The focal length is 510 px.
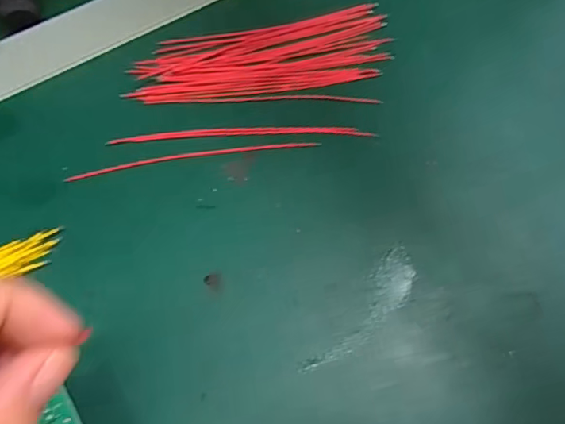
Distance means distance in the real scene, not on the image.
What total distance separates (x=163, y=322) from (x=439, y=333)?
123 mm

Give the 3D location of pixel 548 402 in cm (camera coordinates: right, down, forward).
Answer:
(11.4, 8.1, 21.9)

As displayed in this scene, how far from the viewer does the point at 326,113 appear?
0.28 meters

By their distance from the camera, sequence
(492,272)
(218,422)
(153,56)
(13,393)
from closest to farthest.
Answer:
(13,393) < (218,422) < (492,272) < (153,56)

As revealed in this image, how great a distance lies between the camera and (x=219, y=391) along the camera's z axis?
0.717 ft

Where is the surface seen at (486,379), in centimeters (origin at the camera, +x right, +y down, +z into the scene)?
(8.7, 7.2, 22.0)

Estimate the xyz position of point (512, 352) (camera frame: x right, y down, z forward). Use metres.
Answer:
(0.101, 0.061, 0.224)

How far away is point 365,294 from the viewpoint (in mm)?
236

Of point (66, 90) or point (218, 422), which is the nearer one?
point (218, 422)

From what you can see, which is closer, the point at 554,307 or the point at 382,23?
the point at 554,307

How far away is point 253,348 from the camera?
22.6 centimetres

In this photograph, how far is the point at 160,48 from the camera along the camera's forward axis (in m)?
0.30

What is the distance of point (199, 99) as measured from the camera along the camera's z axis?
285 millimetres

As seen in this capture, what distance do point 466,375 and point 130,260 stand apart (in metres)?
0.16

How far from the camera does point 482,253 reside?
0.800ft

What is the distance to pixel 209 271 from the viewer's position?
0.793 feet

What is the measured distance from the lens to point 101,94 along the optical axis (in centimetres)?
28.2

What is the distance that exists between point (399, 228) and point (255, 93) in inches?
4.35

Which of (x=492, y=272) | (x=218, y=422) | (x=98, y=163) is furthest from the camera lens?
(x=98, y=163)

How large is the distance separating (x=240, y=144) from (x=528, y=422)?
0.612ft

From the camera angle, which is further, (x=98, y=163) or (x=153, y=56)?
(x=153, y=56)

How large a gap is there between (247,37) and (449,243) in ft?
0.54
